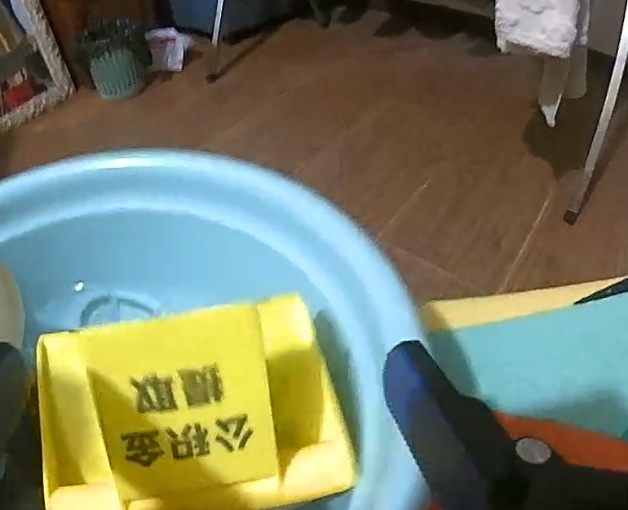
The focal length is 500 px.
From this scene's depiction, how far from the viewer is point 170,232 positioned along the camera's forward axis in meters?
0.249

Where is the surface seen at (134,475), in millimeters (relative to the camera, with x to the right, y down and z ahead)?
(-51, 69, 136)

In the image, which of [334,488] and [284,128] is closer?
[334,488]

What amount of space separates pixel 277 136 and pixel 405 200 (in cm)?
44.4

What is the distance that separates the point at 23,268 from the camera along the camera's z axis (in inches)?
9.58

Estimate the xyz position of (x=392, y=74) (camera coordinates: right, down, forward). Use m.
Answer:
(0.296, -0.622, 1.679)

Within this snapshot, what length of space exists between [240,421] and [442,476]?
0.074 m

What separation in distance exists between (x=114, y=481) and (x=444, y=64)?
6.081 feet

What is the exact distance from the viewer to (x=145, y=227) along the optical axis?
25.0cm

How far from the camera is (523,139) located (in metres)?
1.367

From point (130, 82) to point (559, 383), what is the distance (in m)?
1.701

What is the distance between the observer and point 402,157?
132.8cm

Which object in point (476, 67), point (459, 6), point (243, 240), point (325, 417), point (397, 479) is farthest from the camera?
point (459, 6)

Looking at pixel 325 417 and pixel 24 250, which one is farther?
pixel 24 250

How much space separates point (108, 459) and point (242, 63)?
184.6cm

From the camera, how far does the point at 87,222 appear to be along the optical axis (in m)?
0.248

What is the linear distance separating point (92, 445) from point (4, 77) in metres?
1.904

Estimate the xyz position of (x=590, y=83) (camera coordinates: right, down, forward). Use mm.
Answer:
(1081, -597, 1612)

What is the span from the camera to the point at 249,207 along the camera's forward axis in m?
0.227

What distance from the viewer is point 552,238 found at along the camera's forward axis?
1083mm

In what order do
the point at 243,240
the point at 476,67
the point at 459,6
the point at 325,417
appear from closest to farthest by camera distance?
the point at 325,417 → the point at 243,240 → the point at 476,67 → the point at 459,6

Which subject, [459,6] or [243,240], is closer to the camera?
[243,240]

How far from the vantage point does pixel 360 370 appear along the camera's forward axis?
0.179 metres
